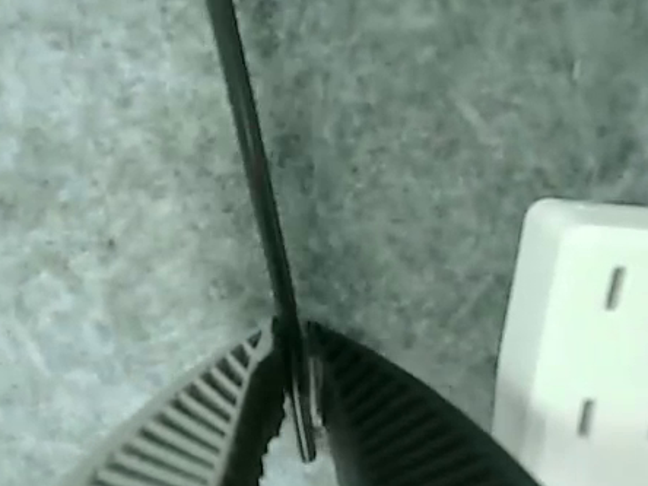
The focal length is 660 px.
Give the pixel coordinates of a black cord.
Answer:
(231, 91)

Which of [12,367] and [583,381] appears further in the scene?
[12,367]

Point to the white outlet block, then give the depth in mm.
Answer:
(618,355), 101 mm

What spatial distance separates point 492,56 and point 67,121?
0.069 metres

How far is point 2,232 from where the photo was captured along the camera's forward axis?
11.5 cm

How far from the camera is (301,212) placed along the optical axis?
113 mm

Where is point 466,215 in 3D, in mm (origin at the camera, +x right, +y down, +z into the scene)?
(25, -5, 114)

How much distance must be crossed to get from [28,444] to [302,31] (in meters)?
0.093

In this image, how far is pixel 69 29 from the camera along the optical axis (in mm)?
103

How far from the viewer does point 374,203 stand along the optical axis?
4.45 inches

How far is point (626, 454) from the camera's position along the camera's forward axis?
0.352 feet

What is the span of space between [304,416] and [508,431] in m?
0.037

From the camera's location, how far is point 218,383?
103mm

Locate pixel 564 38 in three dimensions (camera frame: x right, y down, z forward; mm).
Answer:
(38, -33, 103)

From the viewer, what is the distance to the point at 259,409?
0.342ft

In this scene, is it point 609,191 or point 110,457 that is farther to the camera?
point 609,191

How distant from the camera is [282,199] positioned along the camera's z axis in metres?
0.113
